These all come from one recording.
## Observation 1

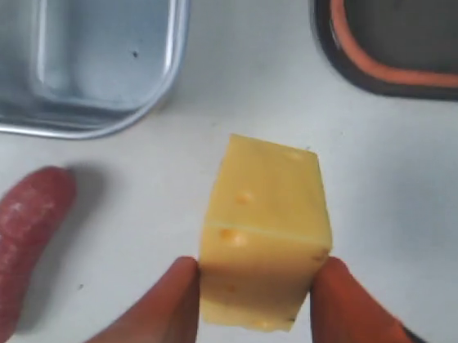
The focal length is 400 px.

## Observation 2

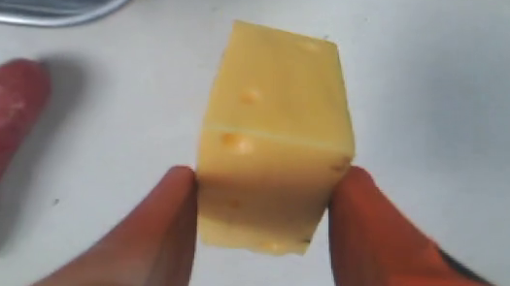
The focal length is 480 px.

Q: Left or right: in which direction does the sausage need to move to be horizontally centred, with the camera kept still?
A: Right
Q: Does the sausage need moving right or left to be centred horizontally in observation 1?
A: Right
